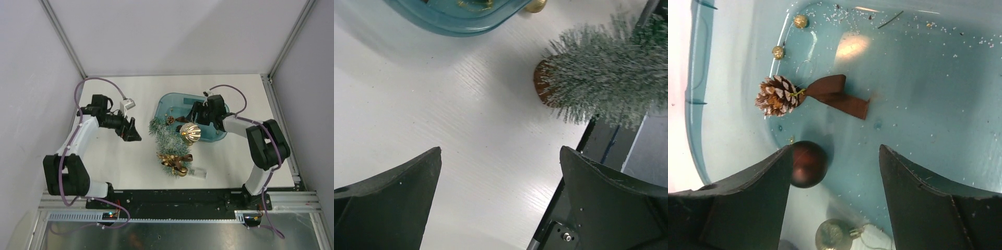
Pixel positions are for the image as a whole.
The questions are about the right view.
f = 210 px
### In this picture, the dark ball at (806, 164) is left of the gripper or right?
left

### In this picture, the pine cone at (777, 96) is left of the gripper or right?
left

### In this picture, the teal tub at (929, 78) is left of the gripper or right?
right

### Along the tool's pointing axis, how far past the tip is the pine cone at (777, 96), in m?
about 0.073 metres

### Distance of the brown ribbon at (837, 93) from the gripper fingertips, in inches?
about 2.5 inches

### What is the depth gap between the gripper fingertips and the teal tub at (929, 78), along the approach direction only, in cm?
about 4.6 centimetres

